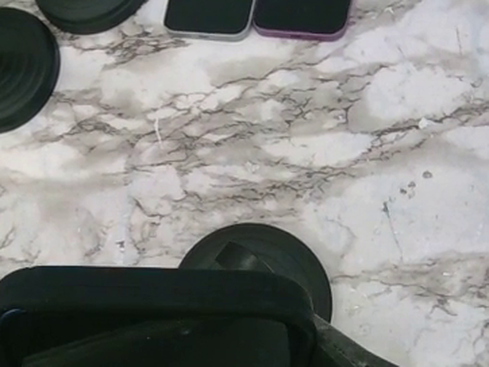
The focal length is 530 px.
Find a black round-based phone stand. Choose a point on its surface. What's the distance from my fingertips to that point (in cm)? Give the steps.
Where the fingertips would meet: at (154, 327), depth ≈ 14.9 cm
Black round-based phone stand: at (287, 254), depth ≈ 36.2 cm
Forward = object depth − fingertip depth = 36.2 − 14.9 = 21.3 cm
Right of the fingertips ≈ 8.2 cm
Down from the fingertips ≈ -2.2 cm
Straight-line distance = √(forward² + right² + down²) = √(21.3² + 8.2² + (-2.2)²) = 22.9 cm
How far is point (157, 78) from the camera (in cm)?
42.4
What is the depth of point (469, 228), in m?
0.348
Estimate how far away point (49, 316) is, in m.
0.110
